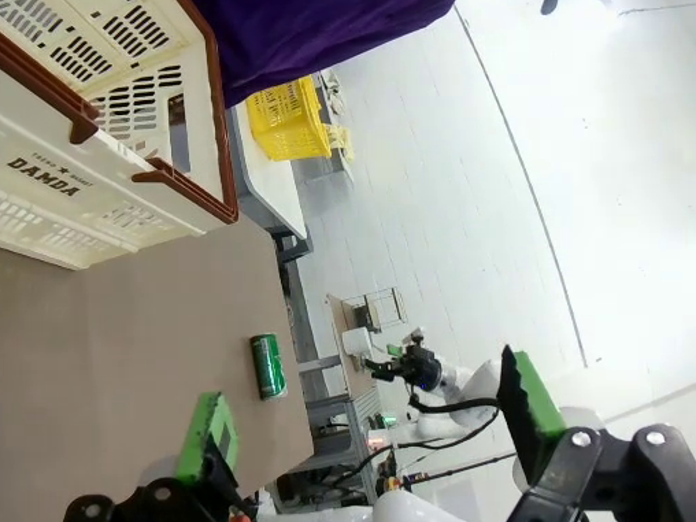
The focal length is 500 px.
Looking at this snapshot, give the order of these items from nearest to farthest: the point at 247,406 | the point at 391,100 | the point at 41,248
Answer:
the point at 41,248
the point at 247,406
the point at 391,100

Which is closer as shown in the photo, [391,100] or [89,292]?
[89,292]

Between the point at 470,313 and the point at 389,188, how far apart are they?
135.7cm

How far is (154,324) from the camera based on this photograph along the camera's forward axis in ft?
2.094

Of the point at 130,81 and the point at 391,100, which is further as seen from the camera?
the point at 391,100

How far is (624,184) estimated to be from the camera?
13.002 feet

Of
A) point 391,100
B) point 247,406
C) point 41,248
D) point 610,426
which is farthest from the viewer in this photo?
point 391,100

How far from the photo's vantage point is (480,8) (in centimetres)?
443.5

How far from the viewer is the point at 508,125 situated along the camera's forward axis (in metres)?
4.300

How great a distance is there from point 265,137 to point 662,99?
4200 mm

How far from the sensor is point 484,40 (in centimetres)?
441.0

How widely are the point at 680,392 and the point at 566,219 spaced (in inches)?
75.70

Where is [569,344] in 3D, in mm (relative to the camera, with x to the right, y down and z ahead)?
(1934, 729, 4010)

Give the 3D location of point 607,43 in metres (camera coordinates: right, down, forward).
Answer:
(2.537, -2.101, 4.047)

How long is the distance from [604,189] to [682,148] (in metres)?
0.931

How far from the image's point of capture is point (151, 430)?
560 mm

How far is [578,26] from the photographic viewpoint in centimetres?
413.6

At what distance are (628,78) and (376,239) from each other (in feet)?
9.546

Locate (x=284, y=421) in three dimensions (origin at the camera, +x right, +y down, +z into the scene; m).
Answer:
(-0.137, 0.350, 1.041)

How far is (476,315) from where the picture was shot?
13.990 ft

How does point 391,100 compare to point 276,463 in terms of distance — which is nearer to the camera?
point 276,463

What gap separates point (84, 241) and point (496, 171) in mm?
4264

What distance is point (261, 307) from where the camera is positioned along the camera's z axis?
1.098 metres
